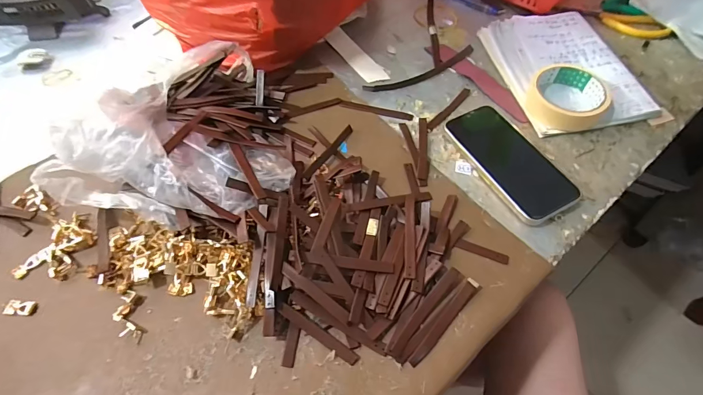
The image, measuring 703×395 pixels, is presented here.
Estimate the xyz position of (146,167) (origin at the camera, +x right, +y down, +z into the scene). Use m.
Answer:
(-0.184, -0.027, 0.339)

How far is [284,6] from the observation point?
45.1 cm

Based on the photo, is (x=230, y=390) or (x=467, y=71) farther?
(x=467, y=71)

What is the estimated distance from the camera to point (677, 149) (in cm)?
119.0

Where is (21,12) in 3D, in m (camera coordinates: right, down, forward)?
(-0.506, -0.283, 0.576)

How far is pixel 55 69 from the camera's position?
539 millimetres

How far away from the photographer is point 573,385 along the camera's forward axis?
1.509 ft

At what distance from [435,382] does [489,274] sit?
0.112 meters

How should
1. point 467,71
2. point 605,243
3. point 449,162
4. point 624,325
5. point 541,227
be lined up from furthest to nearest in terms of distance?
point 605,243 > point 624,325 > point 467,71 > point 449,162 > point 541,227

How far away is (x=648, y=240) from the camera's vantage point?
44.47 inches

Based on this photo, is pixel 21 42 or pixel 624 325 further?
pixel 624 325

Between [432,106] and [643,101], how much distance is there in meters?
0.262

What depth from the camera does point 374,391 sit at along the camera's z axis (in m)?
0.307

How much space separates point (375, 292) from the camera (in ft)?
1.112

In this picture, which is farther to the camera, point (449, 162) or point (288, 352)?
point (449, 162)

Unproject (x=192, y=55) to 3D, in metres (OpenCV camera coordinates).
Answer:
(-0.187, -0.168, 0.444)

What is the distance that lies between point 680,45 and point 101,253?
31.02 inches

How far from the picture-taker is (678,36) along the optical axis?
1.800 feet

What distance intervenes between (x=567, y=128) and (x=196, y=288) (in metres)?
0.451

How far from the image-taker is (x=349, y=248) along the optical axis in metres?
0.360

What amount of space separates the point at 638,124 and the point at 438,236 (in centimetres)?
31.6

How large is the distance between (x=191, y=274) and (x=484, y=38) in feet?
1.626

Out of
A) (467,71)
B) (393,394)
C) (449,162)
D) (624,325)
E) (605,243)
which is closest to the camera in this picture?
(393,394)
